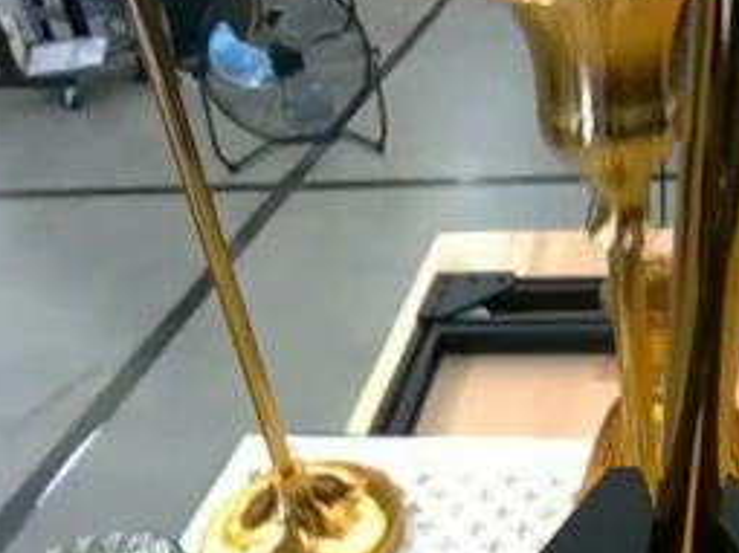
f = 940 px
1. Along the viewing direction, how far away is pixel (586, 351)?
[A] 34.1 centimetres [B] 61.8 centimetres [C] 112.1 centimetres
B
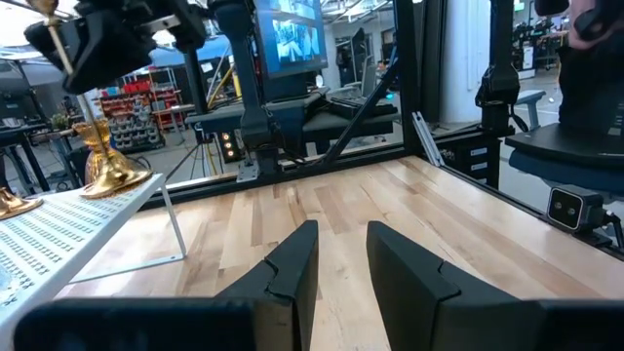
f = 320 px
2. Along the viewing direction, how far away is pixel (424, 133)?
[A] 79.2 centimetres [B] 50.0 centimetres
A
